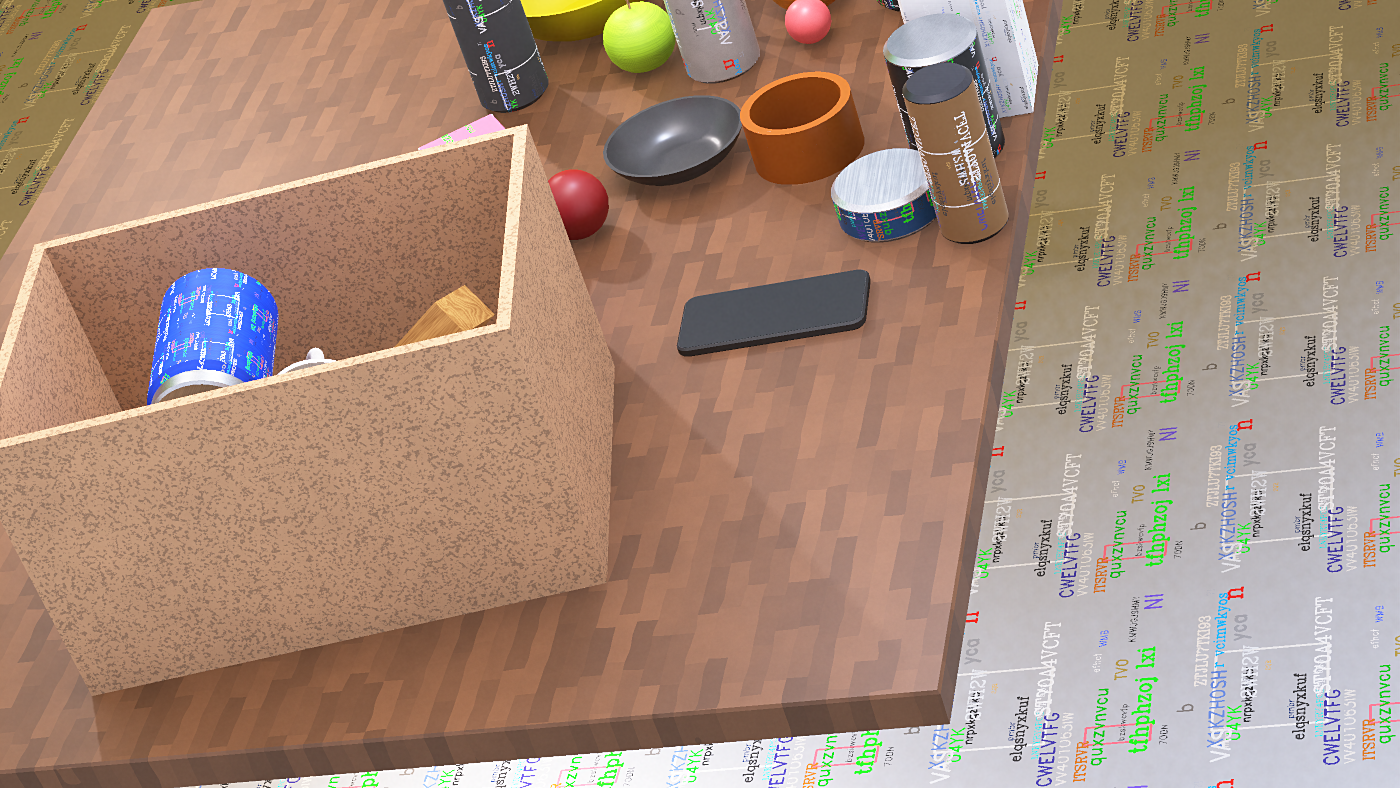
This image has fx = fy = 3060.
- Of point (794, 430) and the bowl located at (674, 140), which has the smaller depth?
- Point (794, 430)
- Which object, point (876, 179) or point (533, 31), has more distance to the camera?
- Point (533, 31)
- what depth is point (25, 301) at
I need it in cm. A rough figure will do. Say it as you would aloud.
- Two hundred nineteen centimetres
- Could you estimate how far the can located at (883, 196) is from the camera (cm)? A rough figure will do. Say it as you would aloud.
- Two hundred thirty-four centimetres
